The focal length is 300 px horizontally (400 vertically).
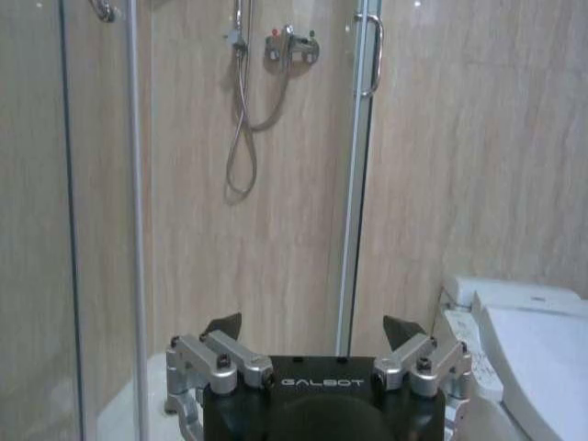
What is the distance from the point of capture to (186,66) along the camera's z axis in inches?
47.29

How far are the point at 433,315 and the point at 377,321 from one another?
0.228 m

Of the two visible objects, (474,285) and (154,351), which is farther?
(154,351)

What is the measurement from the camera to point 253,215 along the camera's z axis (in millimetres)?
1245

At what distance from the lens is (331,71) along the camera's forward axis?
1.173 metres

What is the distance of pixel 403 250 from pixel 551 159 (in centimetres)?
60.7

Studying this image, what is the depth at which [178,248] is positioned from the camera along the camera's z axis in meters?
1.275

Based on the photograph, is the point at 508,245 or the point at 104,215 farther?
the point at 508,245

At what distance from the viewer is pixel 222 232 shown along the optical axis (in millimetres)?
1259

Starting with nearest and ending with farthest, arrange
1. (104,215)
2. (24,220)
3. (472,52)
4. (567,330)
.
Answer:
(24,220) < (567,330) < (104,215) < (472,52)

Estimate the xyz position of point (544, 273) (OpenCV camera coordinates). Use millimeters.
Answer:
(975, 154, 1198)

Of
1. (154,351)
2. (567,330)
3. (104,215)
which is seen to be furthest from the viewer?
(154,351)

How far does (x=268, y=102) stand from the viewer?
1198 millimetres

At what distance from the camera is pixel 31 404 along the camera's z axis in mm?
774

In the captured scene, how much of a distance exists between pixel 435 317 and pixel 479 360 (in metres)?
0.366

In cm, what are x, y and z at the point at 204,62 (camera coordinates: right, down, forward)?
(-38.0, -47.6, 119.7)

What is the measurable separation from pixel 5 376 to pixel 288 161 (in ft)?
3.094

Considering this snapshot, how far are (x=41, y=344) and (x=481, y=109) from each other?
1529mm

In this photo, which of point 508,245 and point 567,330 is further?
point 508,245

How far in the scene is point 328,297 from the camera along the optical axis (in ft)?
4.138

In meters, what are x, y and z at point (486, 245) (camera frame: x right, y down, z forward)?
(0.746, 0.071, 1.201)

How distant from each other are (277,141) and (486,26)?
0.839 metres

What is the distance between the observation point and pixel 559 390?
74.4cm
